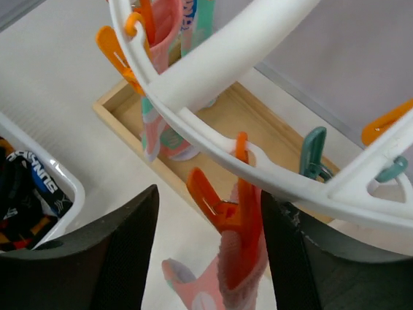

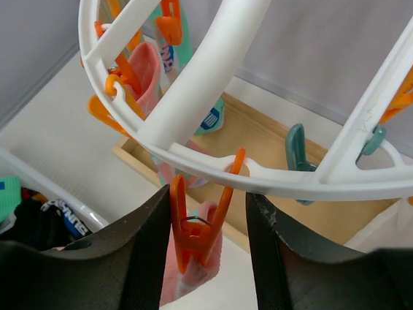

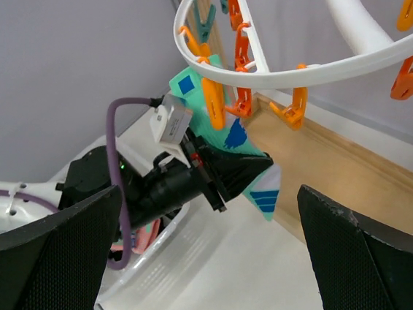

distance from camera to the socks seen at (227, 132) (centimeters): 34.4
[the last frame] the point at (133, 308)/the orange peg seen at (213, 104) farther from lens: point at (133, 308)
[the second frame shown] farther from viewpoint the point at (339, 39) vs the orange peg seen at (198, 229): point at (339, 39)
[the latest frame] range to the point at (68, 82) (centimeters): 78.3
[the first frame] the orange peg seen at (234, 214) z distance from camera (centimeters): 14.9
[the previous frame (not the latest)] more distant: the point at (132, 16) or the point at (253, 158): point at (253, 158)
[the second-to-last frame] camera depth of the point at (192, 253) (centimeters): 14.0
